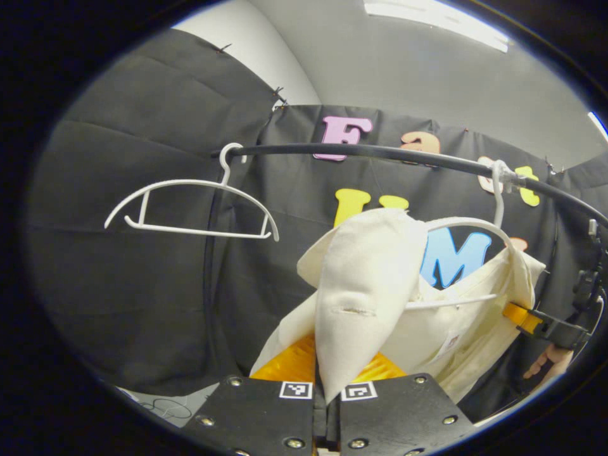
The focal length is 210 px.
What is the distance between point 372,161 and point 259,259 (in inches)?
28.74

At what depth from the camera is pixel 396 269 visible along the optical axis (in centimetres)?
9.7

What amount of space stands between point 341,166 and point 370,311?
35.92 inches

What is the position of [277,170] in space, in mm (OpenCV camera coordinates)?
(-132, -317, 939)

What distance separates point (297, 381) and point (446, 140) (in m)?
1.201

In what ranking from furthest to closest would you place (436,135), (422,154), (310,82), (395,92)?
(310,82), (395,92), (436,135), (422,154)

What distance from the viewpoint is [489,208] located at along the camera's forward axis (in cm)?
63.3

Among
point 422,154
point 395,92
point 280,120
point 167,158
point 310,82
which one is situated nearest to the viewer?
point 422,154

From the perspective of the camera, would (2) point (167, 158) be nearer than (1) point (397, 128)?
Yes

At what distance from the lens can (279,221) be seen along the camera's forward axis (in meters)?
0.896

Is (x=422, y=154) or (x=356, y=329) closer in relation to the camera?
(x=356, y=329)

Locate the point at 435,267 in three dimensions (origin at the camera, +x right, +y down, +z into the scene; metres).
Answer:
(0.512, 0.177, 0.659)

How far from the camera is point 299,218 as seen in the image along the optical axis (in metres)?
0.880

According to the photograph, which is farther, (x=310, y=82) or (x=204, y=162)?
(x=310, y=82)

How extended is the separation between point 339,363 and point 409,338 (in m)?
0.122

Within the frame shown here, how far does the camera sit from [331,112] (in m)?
1.021

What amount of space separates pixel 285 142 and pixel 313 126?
19.0 centimetres

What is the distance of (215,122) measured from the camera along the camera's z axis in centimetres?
80.9

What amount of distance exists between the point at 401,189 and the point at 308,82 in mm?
2415

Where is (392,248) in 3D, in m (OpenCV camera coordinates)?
(0.048, 0.013, 0.102)

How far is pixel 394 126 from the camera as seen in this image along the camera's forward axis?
891 mm

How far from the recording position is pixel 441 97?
4.825 ft

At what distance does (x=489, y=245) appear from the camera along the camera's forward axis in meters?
0.599
